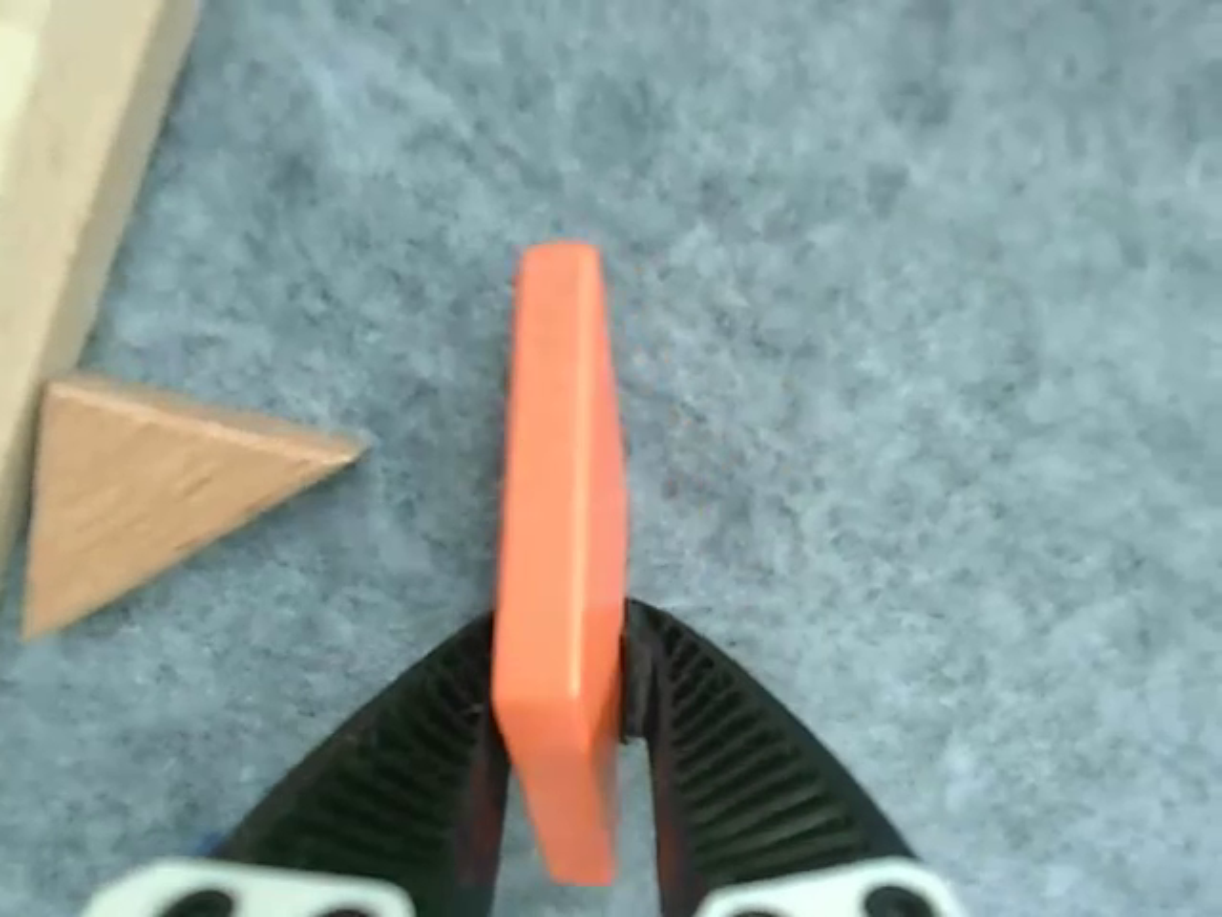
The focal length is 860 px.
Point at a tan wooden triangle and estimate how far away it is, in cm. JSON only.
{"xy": [144, 491], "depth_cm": 12.2}
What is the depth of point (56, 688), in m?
0.14
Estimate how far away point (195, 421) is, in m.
0.12
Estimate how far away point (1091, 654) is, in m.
0.14
